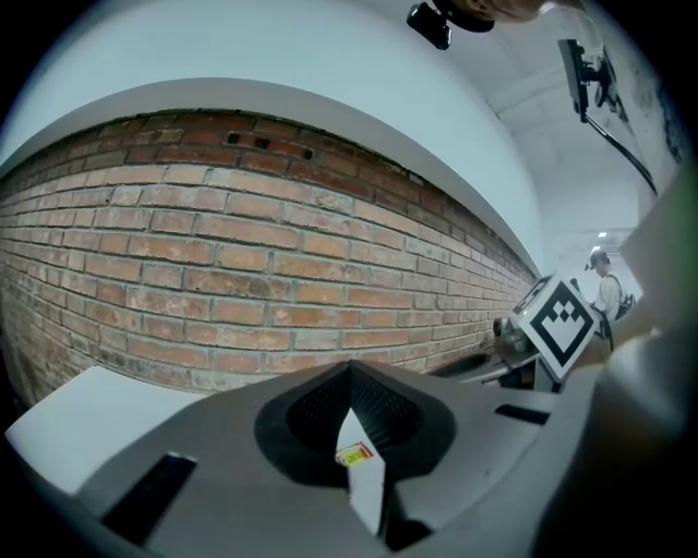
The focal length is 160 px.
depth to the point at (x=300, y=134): 348mm
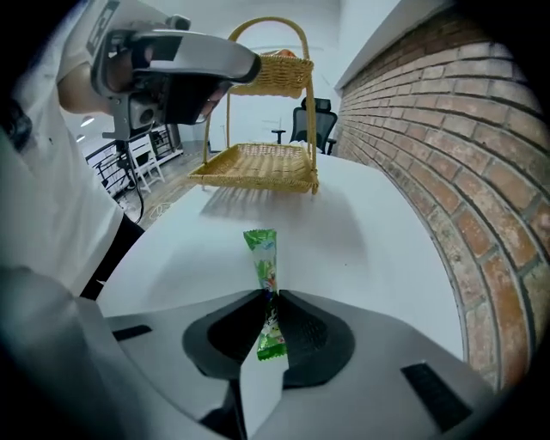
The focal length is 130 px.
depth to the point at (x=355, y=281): 146mm
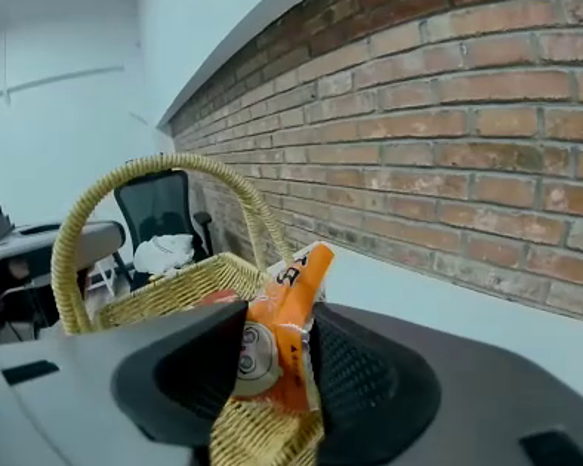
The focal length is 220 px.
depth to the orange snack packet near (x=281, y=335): 97mm
